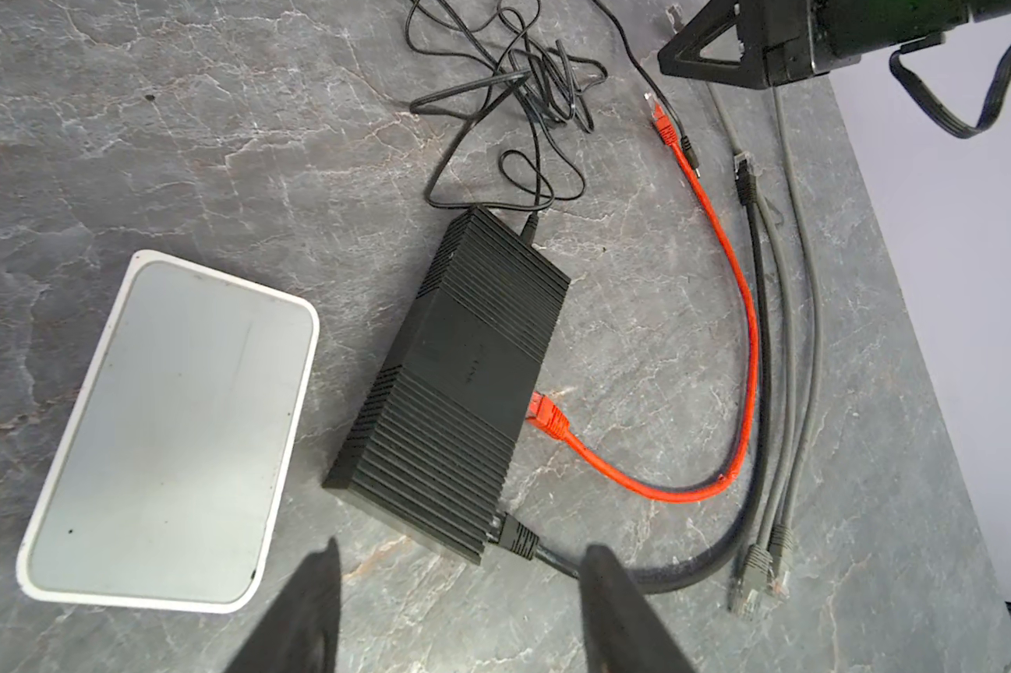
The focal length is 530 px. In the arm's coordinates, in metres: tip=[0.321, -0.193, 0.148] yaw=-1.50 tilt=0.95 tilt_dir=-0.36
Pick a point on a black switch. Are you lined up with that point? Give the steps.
Black switch: pixel (452, 382)
Where the gripper would land if lowered straight down: (279, 544)
Gap right in the picture ~ 0.066 m
Gap up in the picture ~ 0.058 m
Picture right, in the arm's axes = (cos(yaw), sin(yaw)) = (cos(-1.50), sin(-1.50)) = (0.071, -0.997)
Picture up, in the arm's axes = (-sin(yaw), cos(yaw)) = (0.997, 0.071)
Move = gap right * picture right + gap up * picture up = 0.066 * (0.071, -0.997) + 0.058 * (0.997, 0.071) = (0.063, -0.062) m
Target = tip + move = (0.321, -0.193) + (0.063, -0.062) = (0.384, -0.255) m
Distance to move = sqrt(0.063**2 + (-0.062)**2) = 0.088 m
Lined up (within 0.02 m)? 0.088 >= 0.02, so no
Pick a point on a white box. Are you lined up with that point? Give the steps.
White box: pixel (167, 448)
Where the gripper would land if lowered straight down: (279, 544)
Gap right in the picture ~ -0.041 m
Gap up in the picture ~ 0.029 m
Picture right, in the arm's axes = (cos(yaw), sin(yaw)) = (cos(-1.50), sin(-1.50)) = (0.071, -0.997)
Picture up, in the arm's axes = (-sin(yaw), cos(yaw)) = (0.997, 0.071)
Move = gap right * picture right + gap up * picture up = -0.041 * (0.071, -0.997) + 0.029 * (0.997, 0.071) = (0.026, 0.043) m
Target = tip + move = (0.321, -0.193) + (0.026, 0.043) = (0.347, -0.150) m
Distance to move = sqrt(0.026**2 + 0.043**2) = 0.050 m
Lined up (within 0.02 m)? 0.050 >= 0.02, so no
